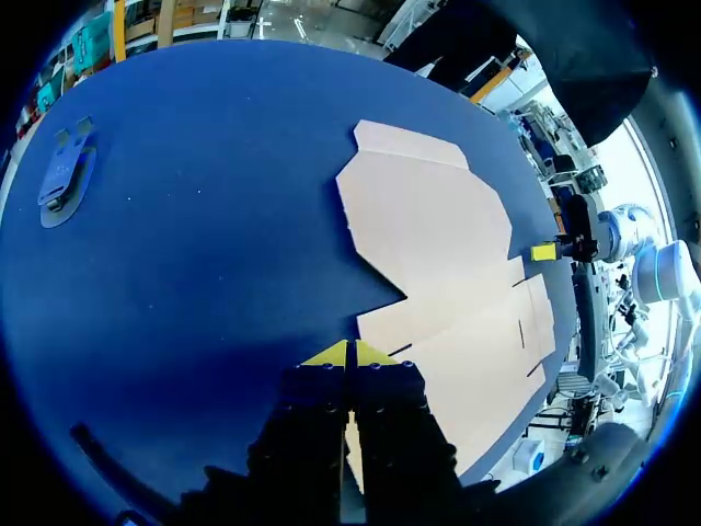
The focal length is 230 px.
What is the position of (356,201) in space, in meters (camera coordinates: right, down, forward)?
(0.003, -0.045, 0.183)

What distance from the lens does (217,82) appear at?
162 millimetres

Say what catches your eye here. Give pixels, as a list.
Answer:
- phone stand (67,176)

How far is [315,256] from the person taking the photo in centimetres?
15.6

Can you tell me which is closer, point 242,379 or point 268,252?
point 242,379

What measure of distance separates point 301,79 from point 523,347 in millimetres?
444

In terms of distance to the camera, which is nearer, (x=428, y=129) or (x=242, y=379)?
(x=242, y=379)

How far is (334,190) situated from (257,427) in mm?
181

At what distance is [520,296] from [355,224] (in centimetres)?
26.0

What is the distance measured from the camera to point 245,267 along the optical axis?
0.442 feet

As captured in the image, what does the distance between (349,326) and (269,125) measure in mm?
179

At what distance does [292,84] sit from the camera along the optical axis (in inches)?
7.86

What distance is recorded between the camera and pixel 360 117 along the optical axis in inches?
8.76

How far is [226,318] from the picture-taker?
12.1cm

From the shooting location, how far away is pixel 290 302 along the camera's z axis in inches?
5.53

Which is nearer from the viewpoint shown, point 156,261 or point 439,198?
point 156,261

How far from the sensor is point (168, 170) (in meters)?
0.125

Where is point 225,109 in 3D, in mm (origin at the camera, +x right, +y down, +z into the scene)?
(-118, -137, 158)
